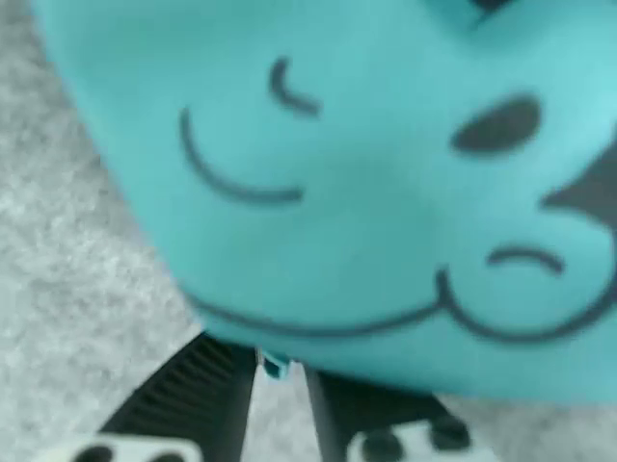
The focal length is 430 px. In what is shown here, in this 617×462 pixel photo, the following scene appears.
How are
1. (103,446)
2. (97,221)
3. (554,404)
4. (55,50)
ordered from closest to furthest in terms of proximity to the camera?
(103,446) → (55,50) → (97,221) → (554,404)

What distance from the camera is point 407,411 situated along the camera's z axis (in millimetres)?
85

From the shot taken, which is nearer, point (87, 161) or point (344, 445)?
point (344, 445)

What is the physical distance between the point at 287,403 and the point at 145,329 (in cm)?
5.6

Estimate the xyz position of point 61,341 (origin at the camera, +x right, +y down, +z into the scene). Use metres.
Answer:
(-0.075, 0.033, 0.133)

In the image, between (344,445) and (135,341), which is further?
(135,341)

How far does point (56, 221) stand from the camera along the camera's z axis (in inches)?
4.52

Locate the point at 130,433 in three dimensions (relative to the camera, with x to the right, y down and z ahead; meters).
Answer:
(-0.032, 0.036, 0.078)

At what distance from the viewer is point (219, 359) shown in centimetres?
10.2

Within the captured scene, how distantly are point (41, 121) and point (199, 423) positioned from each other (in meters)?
0.08

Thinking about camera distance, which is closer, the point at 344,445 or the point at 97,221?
the point at 344,445

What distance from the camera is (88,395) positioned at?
0.475 feet

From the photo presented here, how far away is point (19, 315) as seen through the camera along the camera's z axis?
5.04 inches

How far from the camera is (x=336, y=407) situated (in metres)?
0.09

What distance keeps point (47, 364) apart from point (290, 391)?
7.8 centimetres

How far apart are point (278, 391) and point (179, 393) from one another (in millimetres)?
66

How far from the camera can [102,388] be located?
0.14m

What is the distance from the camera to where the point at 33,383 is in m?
0.14

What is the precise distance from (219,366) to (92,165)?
5.8cm

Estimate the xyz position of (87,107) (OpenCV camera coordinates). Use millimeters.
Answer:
(-50, -28, 98)

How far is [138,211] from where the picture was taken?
0.11 metres

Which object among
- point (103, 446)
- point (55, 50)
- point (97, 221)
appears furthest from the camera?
point (97, 221)

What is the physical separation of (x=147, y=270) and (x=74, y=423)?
71mm
